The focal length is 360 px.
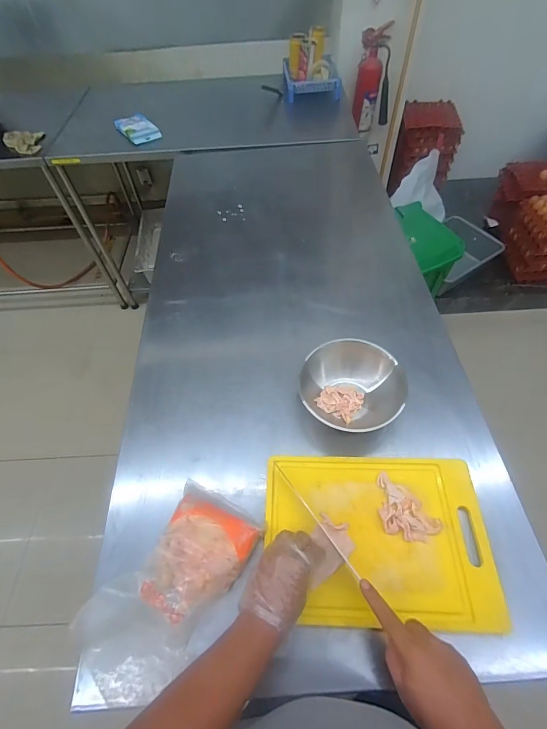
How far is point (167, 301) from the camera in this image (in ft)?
2.915

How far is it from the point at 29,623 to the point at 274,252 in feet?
5.717

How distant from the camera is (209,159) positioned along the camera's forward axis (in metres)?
1.294

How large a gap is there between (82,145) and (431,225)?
151.5 centimetres

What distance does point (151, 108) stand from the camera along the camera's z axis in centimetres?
159.4

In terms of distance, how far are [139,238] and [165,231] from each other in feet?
3.855

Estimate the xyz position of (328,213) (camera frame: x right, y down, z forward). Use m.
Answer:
(0.168, -0.466, 1.093)

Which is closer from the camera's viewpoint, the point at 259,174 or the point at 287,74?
the point at 259,174

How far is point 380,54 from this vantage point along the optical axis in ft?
5.355

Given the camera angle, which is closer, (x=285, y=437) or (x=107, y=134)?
(x=285, y=437)

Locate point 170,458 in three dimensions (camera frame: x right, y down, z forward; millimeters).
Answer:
(-193, 176, 667)

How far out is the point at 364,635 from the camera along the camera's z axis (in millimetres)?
506

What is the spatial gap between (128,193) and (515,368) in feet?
8.292

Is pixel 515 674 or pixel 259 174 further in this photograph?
pixel 259 174

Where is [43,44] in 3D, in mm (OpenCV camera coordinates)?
(-1066, -1485, 1646)

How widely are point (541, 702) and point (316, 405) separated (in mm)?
1194

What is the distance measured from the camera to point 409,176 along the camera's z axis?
5.515ft

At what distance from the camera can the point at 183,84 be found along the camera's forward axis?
156.0 cm

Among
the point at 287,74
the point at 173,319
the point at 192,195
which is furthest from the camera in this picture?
the point at 287,74

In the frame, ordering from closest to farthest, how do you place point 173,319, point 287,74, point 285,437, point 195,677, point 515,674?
point 195,677
point 515,674
point 285,437
point 173,319
point 287,74

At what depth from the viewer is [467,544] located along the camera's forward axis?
0.556 meters

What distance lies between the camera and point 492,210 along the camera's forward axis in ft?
6.982

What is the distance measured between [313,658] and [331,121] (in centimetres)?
188.5
